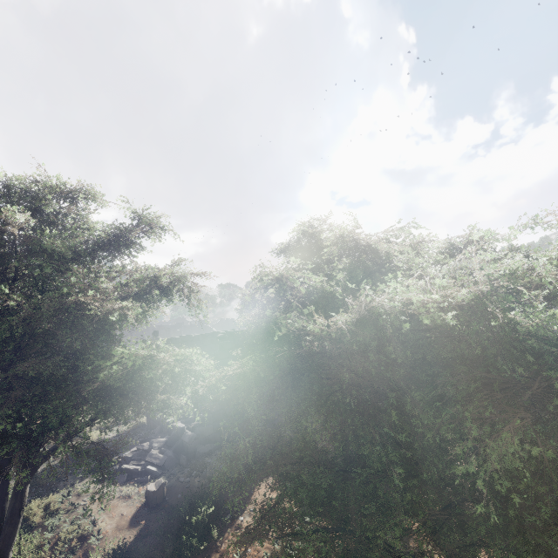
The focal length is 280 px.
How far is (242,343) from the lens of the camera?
1341cm

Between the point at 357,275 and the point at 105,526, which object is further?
the point at 105,526

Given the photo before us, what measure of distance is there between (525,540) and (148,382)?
564cm

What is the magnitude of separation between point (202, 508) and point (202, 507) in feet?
1.38

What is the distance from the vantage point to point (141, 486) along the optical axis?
9.62 meters

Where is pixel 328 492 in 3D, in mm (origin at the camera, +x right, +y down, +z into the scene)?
(773, 3346, 4379)

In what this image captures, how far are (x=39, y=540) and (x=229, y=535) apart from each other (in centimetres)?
502

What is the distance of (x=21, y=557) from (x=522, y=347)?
10.9 metres

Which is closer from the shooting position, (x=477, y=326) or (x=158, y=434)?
(x=477, y=326)

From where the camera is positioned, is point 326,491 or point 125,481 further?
point 125,481

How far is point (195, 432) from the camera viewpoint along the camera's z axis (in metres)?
11.2

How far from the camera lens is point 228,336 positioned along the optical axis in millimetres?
13016

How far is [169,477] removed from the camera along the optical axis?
1001 cm

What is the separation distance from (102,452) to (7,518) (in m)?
2.77

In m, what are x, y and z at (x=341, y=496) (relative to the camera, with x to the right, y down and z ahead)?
(0.92, 3.20, 4.10)

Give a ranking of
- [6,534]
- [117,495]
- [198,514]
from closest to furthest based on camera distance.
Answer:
[6,534], [198,514], [117,495]

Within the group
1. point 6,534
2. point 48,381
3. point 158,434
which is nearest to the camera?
point 48,381

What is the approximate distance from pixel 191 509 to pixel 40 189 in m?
9.21

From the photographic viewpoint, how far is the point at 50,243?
5.93m

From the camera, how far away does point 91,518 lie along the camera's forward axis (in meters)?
8.09

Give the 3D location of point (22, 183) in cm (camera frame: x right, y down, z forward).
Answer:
(-604, -225, 657)

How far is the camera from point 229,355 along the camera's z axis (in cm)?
1285

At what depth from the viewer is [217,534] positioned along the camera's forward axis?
744 centimetres
